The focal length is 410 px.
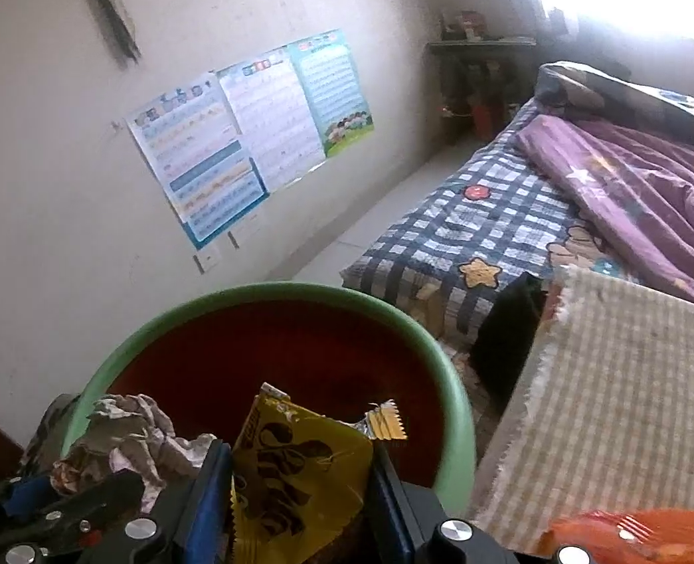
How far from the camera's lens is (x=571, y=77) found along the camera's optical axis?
4.235 ft

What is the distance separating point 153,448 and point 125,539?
113 mm

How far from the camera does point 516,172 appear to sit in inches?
45.49

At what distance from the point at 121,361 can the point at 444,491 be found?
224 millimetres

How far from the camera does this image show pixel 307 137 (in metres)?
1.741

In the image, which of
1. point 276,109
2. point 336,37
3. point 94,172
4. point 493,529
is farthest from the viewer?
point 336,37

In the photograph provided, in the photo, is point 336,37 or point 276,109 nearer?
point 276,109

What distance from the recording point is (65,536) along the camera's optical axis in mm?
97

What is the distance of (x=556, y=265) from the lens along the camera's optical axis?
2.656 ft

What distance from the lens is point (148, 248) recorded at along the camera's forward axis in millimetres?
1299

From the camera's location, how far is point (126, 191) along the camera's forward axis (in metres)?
1.190

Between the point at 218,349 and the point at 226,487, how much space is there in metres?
0.206

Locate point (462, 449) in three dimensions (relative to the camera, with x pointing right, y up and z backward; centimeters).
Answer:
(4.9, -6.6, -15.2)

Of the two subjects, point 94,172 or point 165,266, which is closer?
point 94,172

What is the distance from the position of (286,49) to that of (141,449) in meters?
1.758

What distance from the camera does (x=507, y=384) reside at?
668 millimetres

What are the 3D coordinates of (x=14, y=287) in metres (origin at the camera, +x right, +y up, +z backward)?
(-0.998, 0.031, -0.947)
